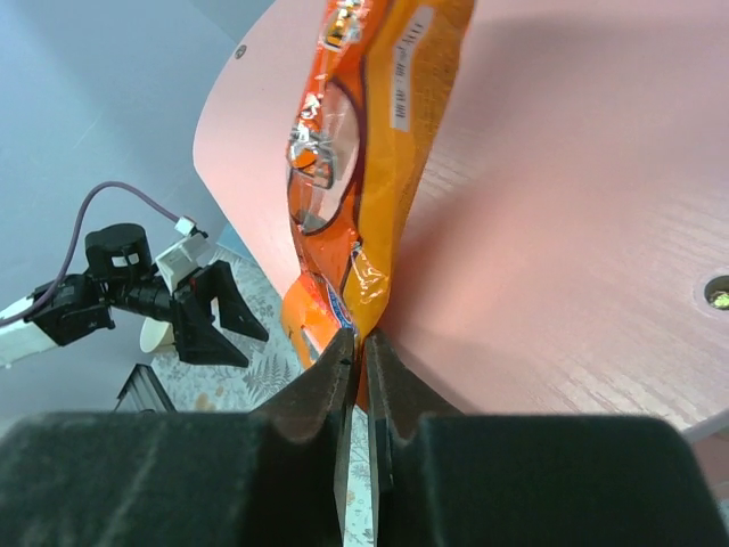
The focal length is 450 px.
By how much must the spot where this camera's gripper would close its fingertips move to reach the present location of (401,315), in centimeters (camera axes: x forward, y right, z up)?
(0.5, 1.4, 0.7)

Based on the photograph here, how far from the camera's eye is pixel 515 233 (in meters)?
0.139

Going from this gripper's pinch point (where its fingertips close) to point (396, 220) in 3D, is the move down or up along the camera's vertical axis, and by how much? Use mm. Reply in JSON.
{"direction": "up", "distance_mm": 36}

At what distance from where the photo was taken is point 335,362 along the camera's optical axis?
106 mm

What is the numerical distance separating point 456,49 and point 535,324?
0.268 ft

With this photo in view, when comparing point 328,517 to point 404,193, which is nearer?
point 328,517

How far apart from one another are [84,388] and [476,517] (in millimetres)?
1179

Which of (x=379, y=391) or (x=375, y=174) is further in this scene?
(x=375, y=174)

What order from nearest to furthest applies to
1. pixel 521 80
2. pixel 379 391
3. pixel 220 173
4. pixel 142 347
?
pixel 379 391
pixel 521 80
pixel 220 173
pixel 142 347

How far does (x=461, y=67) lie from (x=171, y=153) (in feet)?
2.920

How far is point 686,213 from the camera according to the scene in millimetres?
111

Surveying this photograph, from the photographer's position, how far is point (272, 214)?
230 mm

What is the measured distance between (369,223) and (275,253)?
100 millimetres

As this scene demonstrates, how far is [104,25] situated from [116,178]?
0.888 ft

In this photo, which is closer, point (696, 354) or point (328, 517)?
point (328, 517)

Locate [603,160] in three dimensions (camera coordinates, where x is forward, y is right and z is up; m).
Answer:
(0.130, 0.070, 0.035)

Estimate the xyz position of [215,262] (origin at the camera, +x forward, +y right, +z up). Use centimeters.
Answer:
(60.3, -20.1, 2.1)

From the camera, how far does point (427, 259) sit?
15.6 centimetres

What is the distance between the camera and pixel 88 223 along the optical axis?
0.878 metres

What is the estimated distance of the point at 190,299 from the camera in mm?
544

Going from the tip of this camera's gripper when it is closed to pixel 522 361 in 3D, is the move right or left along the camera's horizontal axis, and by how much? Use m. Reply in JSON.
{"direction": "right", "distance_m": 0.045}

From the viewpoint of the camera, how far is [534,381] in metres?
0.118

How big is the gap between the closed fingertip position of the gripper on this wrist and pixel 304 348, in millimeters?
21

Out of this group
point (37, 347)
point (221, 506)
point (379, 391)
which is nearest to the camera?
point (221, 506)

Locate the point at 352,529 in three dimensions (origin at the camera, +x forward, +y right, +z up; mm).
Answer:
(542, -15, -306)

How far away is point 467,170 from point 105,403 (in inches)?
44.84

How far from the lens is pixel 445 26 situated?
0.406ft
